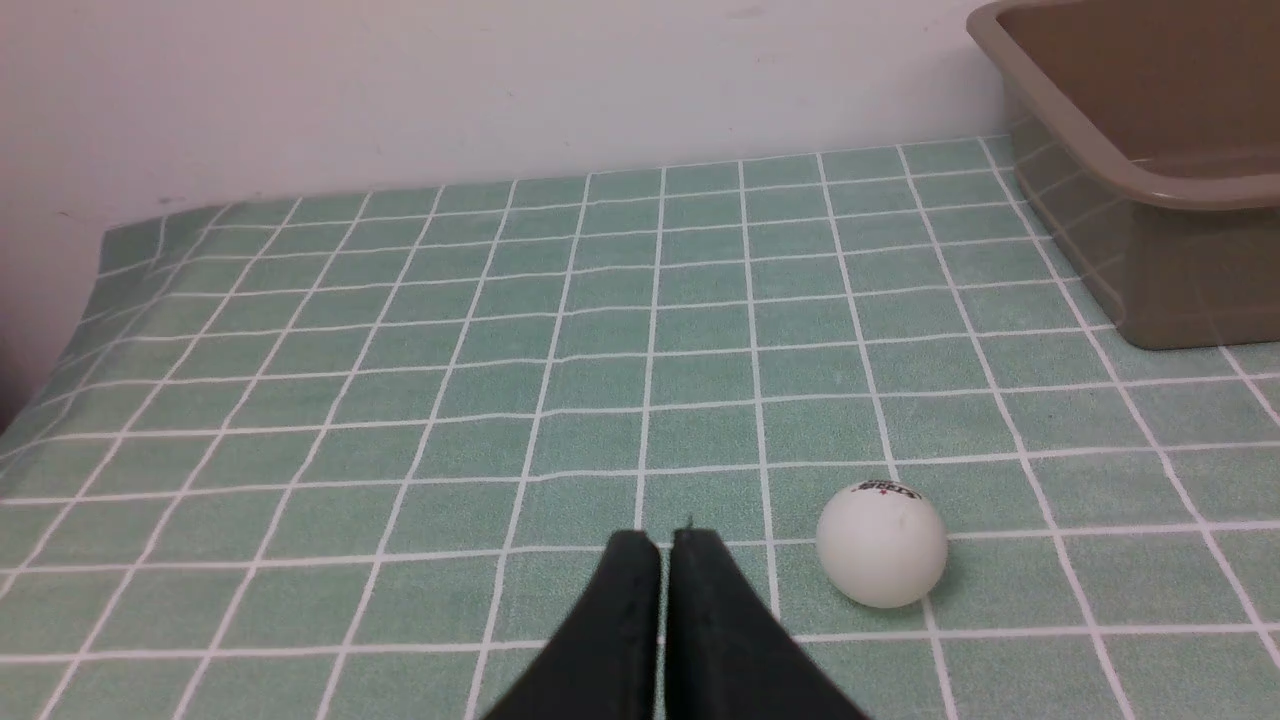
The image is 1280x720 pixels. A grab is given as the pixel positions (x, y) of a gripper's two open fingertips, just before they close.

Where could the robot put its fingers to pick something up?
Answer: [[755, 544], [1009, 601]]

